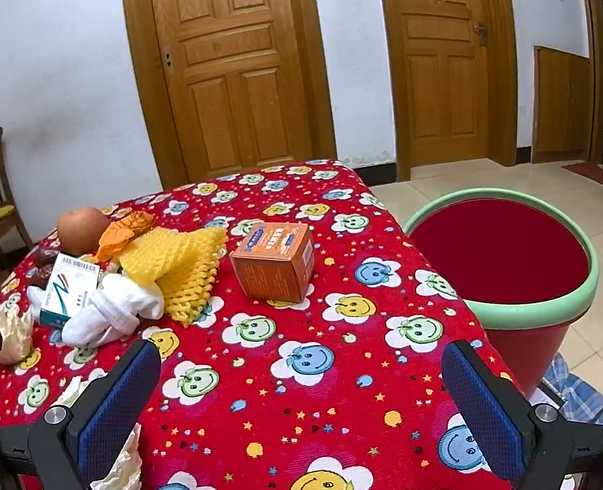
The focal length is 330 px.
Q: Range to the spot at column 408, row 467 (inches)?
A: 5 inches
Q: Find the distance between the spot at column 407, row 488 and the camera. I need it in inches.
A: 5 inches
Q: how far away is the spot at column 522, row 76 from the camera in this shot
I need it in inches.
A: 66 inches
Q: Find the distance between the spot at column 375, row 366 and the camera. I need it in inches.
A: 7 inches
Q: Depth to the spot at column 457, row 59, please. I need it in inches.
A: 70 inches
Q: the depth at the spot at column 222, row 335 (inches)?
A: 9 inches
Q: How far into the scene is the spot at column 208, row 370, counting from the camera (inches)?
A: 8 inches
